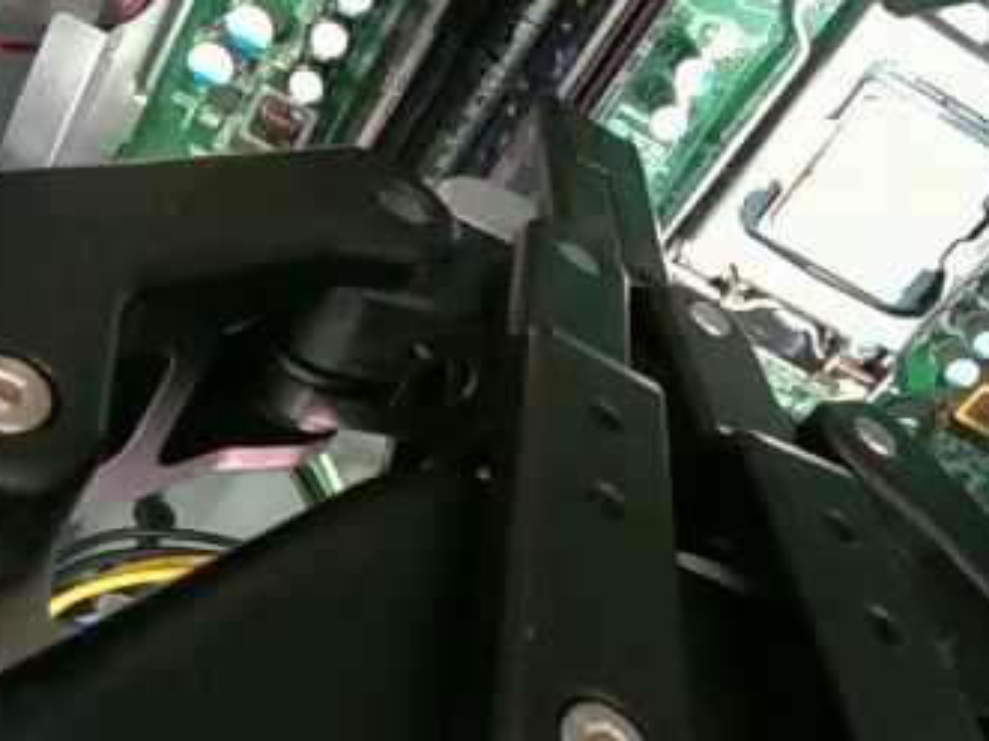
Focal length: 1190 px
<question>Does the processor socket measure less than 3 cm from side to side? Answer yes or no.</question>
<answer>No</answer>
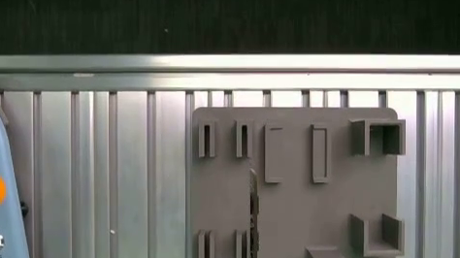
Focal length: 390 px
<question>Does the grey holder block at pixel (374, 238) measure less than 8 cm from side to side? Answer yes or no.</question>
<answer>Yes</answer>
